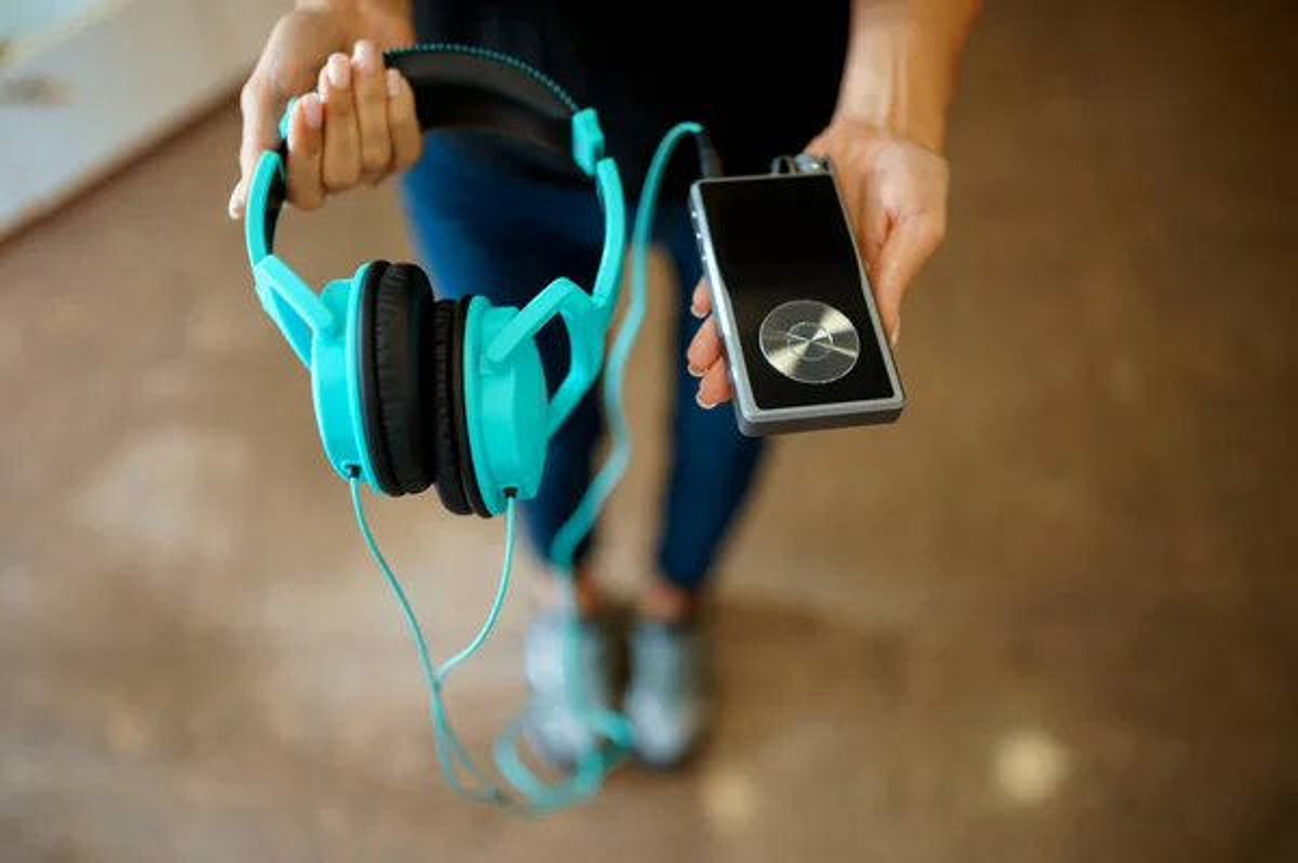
Figure out the length of the headphone ear cushion seen at [405, 375]. [cm] That's around 8.5 cm.
Tell me if the headphone headband is wider than 40 cm. True or false? False.
